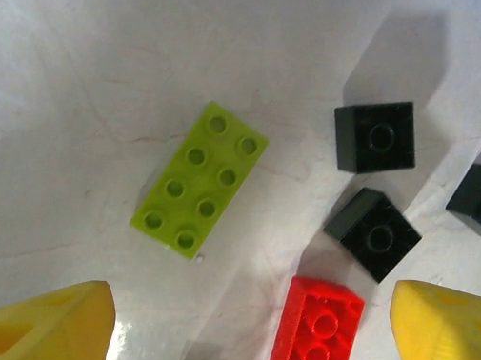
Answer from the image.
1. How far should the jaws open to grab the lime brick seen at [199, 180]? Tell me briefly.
Maybe 3.1cm.
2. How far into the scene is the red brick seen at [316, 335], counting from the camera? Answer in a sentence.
I'd say 17.4cm.
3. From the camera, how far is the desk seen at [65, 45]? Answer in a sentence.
The depth is 16.3cm.
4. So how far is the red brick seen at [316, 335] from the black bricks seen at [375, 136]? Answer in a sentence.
That's roughly 9.7cm.
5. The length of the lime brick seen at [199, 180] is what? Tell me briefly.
About 6.2cm, I think.
